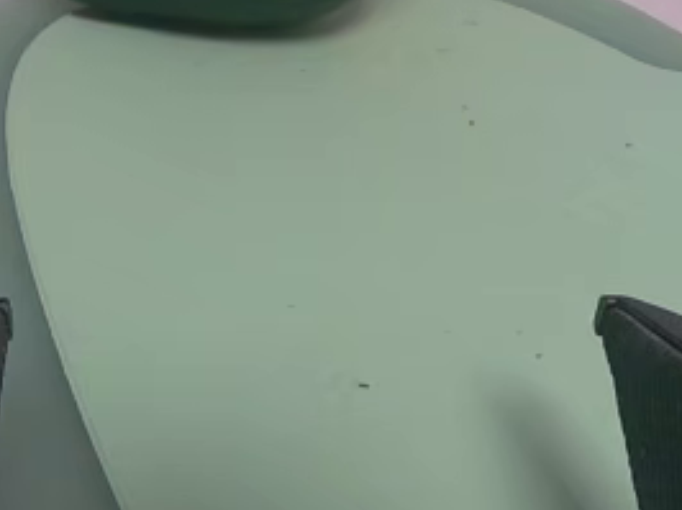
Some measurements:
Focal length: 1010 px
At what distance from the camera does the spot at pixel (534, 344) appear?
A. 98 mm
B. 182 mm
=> B. 182 mm
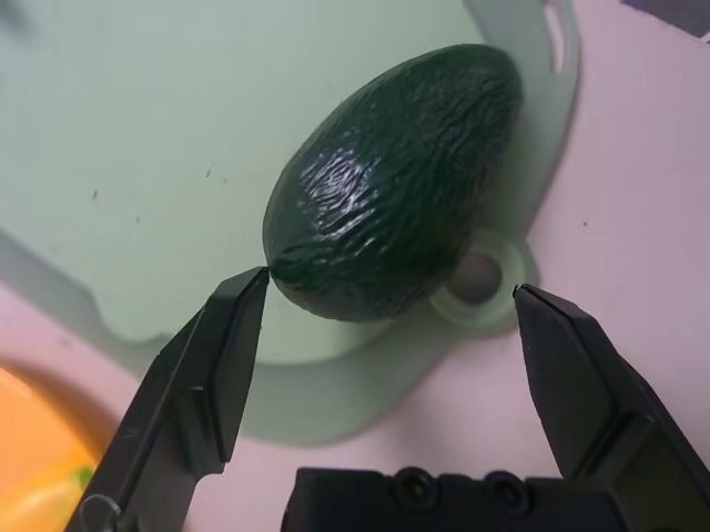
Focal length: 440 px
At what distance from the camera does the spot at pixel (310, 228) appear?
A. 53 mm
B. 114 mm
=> B. 114 mm
